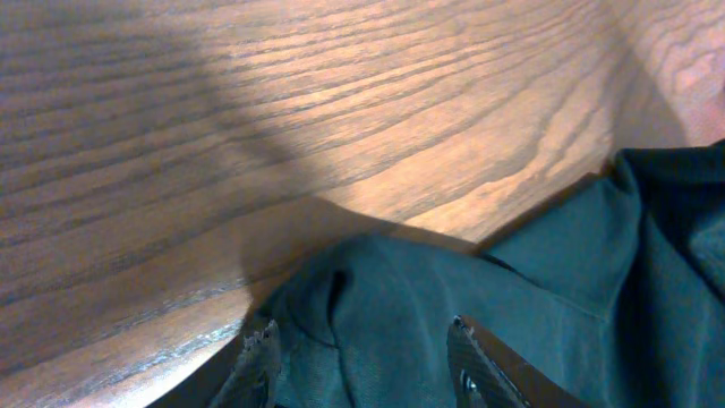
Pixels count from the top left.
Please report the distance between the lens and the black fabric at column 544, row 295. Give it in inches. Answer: 7.5 in from the camera.
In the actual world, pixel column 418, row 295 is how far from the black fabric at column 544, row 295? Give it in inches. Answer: The distance is about 3.4 in.
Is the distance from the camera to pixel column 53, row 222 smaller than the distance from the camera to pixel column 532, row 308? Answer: Yes
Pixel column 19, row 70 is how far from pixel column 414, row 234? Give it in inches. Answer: Estimated: 5.9 in.
